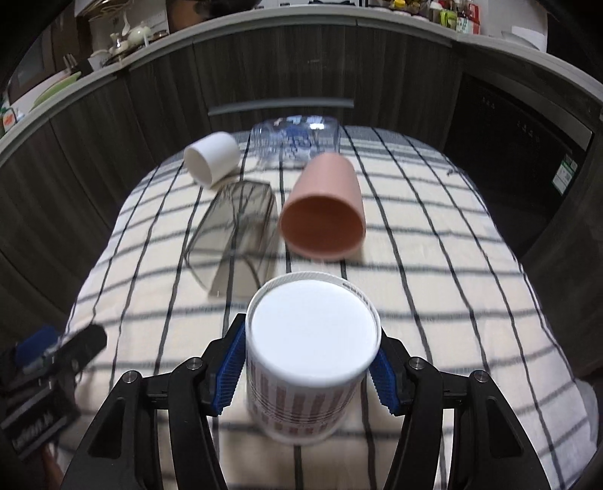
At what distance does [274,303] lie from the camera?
0.095m

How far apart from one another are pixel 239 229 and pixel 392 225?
17.1 centimetres

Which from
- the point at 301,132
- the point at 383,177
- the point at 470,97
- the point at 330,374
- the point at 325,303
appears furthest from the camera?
the point at 470,97

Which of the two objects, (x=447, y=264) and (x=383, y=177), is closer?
(x=447, y=264)

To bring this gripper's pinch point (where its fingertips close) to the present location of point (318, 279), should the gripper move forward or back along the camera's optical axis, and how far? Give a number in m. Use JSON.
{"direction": "back", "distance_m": 0.024}

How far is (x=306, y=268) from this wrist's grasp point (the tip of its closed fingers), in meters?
0.094

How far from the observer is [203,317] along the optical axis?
0.621 ft

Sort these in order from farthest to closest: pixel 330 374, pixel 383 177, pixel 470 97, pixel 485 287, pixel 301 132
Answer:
pixel 470 97 > pixel 383 177 > pixel 301 132 > pixel 485 287 > pixel 330 374

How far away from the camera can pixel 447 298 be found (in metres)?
0.190

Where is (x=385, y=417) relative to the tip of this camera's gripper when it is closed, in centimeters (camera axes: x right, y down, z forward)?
(5.8, 7.9, 0.5)

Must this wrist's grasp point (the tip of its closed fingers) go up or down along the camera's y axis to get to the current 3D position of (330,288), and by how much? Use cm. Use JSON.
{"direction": "up", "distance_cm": 2.4}

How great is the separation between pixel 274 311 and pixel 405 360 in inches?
2.21

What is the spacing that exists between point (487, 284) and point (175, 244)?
1.168 feet

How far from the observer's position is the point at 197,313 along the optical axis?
19.1cm

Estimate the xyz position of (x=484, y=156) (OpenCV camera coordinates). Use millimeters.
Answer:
(578, -331, 524)

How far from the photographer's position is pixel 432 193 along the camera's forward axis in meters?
0.283

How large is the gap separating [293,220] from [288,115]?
801mm

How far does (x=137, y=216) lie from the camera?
281mm

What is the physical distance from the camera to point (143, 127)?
2.562 feet

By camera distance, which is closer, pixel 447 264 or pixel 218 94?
pixel 447 264

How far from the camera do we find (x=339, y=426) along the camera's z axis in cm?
13.3

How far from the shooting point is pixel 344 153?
1.135ft

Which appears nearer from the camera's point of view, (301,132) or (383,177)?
(301,132)

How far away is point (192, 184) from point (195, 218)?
0.288 feet

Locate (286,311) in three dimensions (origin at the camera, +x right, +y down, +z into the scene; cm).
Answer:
(-0.7, 2.1, 9.2)

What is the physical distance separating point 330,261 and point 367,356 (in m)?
0.146

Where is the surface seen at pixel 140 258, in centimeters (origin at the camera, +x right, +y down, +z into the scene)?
(-20.0, -0.2, 23.1)
